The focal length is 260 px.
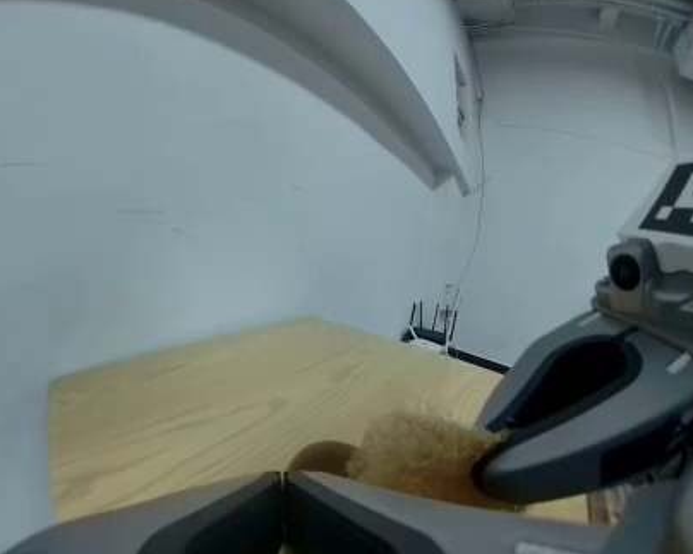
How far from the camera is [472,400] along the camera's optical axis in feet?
1.139

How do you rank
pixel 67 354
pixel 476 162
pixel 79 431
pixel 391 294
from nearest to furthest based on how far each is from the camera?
pixel 79 431
pixel 67 354
pixel 391 294
pixel 476 162

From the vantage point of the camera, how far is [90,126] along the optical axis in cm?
23.5

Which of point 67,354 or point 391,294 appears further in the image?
point 391,294

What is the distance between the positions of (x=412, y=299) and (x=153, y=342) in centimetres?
141.3

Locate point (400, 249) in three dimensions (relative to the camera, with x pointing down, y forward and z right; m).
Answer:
(-0.130, 1.274, 0.253)

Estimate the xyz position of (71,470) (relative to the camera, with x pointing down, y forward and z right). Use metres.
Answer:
(0.156, 0.096, -0.225)

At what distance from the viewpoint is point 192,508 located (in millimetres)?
47

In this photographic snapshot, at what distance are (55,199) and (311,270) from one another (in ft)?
1.872

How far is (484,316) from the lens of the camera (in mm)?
2049

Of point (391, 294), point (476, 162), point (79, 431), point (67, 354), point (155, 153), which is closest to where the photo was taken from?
point (79, 431)

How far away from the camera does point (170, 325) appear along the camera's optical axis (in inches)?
14.38

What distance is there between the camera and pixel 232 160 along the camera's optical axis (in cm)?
45.6

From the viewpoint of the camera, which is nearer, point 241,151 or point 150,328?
point 150,328

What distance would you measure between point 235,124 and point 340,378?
49.5cm

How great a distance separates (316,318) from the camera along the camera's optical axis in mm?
656

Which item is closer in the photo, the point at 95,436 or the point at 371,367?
the point at 95,436

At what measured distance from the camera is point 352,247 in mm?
880

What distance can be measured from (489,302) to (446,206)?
31.67 inches

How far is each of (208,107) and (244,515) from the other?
0.555 meters

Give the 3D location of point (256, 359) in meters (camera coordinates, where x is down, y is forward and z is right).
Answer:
(0.128, 0.374, -0.139)

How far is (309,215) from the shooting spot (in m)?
0.672

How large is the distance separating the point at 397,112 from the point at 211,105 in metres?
0.797
